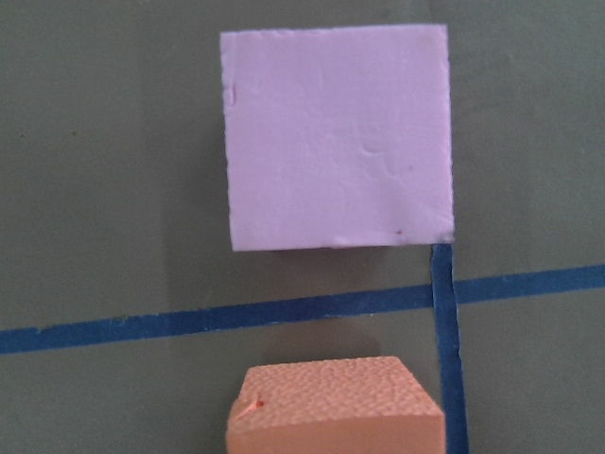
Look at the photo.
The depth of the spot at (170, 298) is 18.0 centimeters.
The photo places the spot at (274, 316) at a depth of 18.2 centimeters.
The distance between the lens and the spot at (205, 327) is 18.1 centimeters.
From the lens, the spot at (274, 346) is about 18.2 centimeters away.
